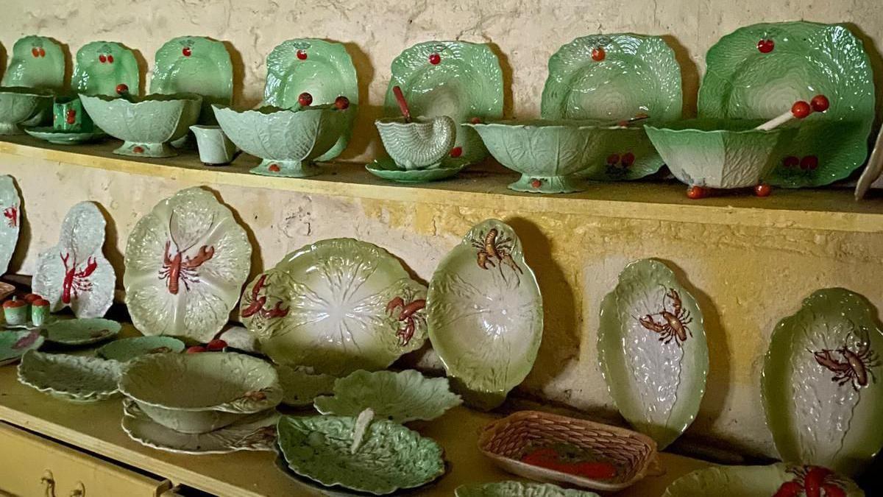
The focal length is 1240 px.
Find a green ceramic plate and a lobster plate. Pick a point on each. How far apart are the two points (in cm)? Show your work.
Green ceramic plate: pixel (653, 351), depth ≈ 204.0 cm
Lobster plate: pixel (78, 265), depth ≈ 261.9 cm
Difference in the image plane ≈ 112.2 cm
Depth difference = 261.9 − 204.0 = 57.9 cm
Distance = √(difference in the image plane² + depth difference²) = √(112.2² + 57.9²) = 126.3 cm
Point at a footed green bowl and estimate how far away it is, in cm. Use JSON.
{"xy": [284, 135], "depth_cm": 211.0}
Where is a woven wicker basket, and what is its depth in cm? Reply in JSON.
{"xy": [574, 434], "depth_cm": 203.2}
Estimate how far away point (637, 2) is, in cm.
203.3
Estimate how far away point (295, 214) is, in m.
2.379
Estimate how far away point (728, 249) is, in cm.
199.6
